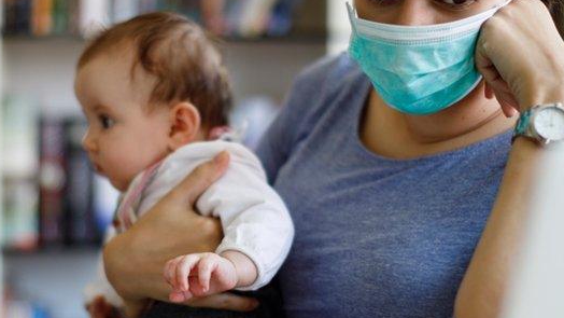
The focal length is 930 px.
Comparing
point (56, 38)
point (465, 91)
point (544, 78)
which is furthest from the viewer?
point (56, 38)

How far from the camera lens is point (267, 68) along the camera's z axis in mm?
2726

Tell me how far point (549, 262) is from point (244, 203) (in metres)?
0.67

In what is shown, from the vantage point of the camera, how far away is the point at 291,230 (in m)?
1.13

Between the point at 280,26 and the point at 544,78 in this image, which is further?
the point at 280,26

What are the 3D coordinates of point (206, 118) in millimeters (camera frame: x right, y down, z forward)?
(-108, -58, 1325)

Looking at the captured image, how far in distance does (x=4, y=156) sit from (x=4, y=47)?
1.28 ft

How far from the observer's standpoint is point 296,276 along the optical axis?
117 cm

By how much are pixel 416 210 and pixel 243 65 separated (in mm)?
1695

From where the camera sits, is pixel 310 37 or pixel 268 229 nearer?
pixel 268 229

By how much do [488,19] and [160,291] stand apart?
19.5 inches

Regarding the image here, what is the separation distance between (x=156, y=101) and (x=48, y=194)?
1247mm

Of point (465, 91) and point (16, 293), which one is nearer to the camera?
point (465, 91)

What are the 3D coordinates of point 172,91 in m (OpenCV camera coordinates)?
(-0.15, -0.09, 1.29)

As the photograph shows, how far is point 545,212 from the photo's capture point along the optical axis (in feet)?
1.56

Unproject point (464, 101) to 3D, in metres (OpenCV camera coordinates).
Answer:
(0.22, -0.07, 1.15)

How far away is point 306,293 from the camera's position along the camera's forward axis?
115 cm

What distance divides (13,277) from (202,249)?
1716 mm

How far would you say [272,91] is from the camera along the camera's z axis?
273cm

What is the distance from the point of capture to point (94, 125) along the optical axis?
1305 millimetres

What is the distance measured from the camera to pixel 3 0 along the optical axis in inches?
94.6

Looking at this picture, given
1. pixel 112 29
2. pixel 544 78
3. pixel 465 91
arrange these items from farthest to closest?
pixel 112 29, pixel 465 91, pixel 544 78

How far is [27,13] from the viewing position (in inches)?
95.0
